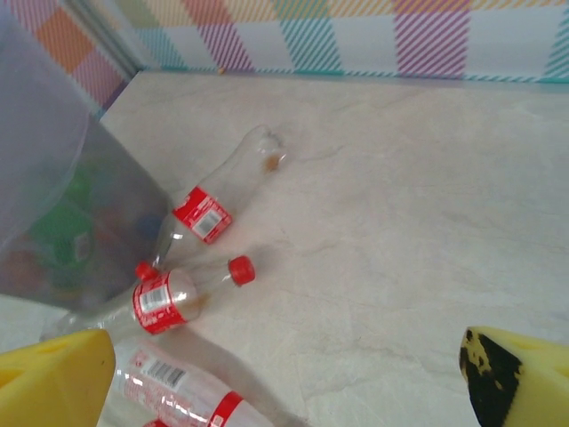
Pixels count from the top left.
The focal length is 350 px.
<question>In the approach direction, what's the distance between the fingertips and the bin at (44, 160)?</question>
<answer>217 millimeters.</answer>
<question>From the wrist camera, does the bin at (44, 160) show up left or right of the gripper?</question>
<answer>Left.</answer>
